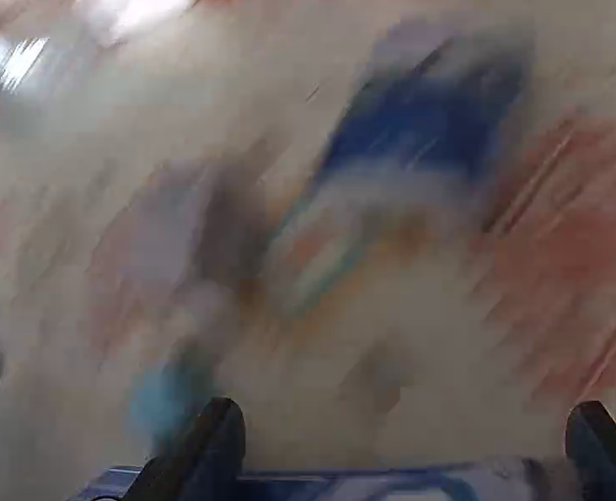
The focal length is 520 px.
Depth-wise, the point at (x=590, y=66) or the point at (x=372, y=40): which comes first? the point at (x=590, y=66)
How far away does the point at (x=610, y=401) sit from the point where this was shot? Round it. around 12 centimetres
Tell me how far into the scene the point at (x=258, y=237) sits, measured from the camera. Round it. around 20 centimetres
